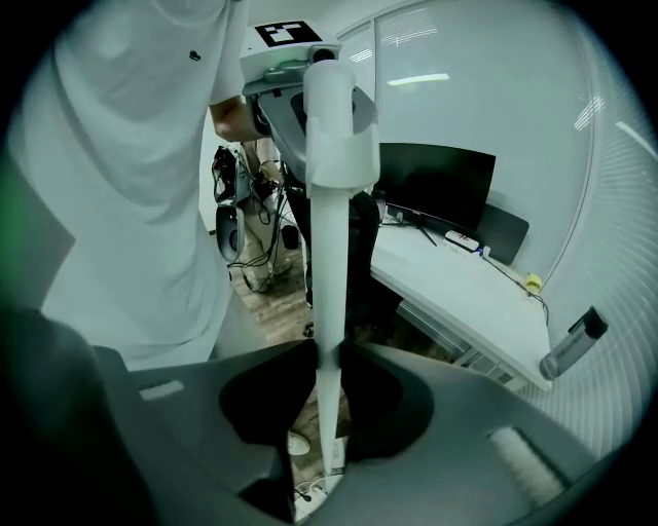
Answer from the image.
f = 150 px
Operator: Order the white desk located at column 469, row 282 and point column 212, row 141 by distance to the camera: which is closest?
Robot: The white desk located at column 469, row 282
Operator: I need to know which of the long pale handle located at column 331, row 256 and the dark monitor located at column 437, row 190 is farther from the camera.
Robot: The dark monitor
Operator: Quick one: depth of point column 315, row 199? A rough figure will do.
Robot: 77 mm
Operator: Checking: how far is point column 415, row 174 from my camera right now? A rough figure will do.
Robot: 674 mm
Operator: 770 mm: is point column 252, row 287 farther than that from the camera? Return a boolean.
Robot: True
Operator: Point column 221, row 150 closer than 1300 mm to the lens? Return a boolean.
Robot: True
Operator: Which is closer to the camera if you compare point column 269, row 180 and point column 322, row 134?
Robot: Point column 322, row 134
